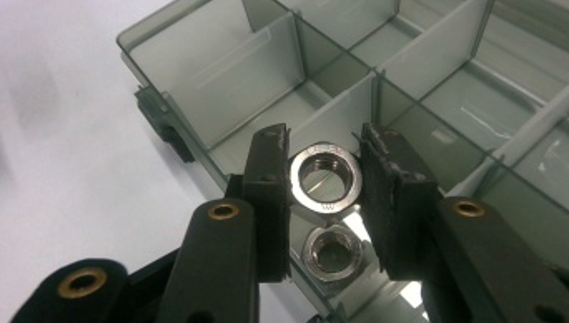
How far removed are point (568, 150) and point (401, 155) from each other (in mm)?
104

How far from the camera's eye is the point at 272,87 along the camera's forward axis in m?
0.172

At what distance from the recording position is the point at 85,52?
0.762 ft

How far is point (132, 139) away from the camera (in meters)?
0.189

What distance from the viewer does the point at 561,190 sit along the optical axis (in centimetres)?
13.4

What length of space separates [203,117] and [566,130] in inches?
5.98

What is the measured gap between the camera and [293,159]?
95 mm

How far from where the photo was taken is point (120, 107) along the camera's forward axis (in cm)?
20.2

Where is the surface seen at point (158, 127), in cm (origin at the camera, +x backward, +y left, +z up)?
(-15.1, 5.2, 1.4)

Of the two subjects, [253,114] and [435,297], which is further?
[253,114]

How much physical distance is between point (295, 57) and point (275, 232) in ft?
0.359

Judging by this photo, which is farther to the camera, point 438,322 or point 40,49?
point 40,49

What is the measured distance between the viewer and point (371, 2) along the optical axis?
0.176m

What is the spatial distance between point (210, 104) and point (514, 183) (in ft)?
0.381

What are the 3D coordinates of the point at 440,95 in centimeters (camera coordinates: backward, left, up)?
(-16.4, -7.2, 3.0)

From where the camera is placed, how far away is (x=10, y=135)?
20.7 cm

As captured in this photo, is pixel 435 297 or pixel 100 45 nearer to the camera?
pixel 435 297

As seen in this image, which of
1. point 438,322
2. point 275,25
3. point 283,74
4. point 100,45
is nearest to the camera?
point 438,322

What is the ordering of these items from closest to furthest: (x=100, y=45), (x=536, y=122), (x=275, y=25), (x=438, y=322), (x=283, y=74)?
(x=438, y=322) → (x=536, y=122) → (x=275, y=25) → (x=283, y=74) → (x=100, y=45)

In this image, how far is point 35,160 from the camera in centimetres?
19.4

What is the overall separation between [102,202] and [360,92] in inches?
5.06

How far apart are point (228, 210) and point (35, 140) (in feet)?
0.585

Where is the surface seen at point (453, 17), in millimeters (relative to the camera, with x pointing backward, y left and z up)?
(-133, -64, 54)
